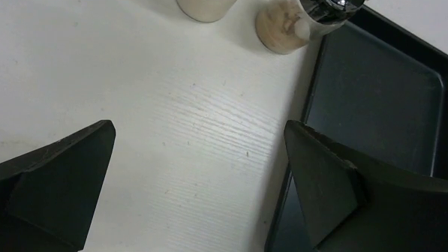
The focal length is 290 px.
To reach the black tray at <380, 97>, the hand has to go right.
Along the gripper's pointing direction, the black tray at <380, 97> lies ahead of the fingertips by 6 inches.
